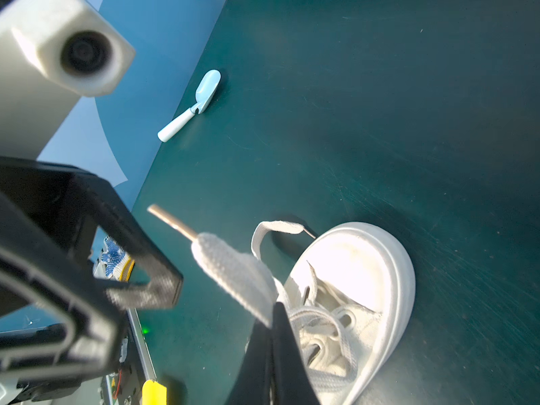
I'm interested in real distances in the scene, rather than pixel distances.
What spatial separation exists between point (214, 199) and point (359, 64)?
27.9 cm

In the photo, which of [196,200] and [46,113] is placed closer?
[46,113]

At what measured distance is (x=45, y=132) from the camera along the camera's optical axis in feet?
0.35

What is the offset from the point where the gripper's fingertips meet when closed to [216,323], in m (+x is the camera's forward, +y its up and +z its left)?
(0.224, -0.110, 0.071)

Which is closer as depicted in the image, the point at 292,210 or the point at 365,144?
the point at 365,144

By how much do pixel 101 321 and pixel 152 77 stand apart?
60.6 cm

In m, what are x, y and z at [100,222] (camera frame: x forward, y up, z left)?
(0.111, -0.009, 0.082)

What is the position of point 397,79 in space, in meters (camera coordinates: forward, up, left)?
(0.232, 0.122, -0.135)

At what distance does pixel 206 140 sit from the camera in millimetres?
439

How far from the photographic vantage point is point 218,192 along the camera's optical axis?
380 mm

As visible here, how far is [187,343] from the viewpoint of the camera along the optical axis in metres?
0.35

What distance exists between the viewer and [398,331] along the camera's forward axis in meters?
0.17

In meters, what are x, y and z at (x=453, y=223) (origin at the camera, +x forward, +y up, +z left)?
(0.185, -0.015, -0.147)

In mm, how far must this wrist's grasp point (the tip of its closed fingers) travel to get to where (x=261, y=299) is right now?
8

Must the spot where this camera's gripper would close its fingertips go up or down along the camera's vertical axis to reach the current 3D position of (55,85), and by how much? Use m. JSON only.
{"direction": "up", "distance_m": 0.092}

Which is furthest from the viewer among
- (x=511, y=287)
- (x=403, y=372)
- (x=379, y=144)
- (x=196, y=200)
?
(x=196, y=200)

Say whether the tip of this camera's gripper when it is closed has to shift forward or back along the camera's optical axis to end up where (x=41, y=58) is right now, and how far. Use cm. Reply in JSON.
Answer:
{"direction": "back", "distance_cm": 1.9}

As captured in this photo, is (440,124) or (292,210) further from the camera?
(292,210)

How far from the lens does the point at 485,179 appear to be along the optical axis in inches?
6.96

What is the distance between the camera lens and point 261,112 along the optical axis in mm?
356

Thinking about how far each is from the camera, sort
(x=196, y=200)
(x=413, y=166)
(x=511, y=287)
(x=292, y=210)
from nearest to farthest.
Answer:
(x=511, y=287) < (x=413, y=166) < (x=292, y=210) < (x=196, y=200)

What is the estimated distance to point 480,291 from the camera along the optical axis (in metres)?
0.17

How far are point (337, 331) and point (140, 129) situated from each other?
60.4 centimetres

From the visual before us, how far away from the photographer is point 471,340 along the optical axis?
0.17m

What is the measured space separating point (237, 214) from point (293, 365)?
0.28 metres

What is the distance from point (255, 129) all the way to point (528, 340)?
1.100 ft

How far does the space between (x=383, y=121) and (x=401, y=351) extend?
196 mm
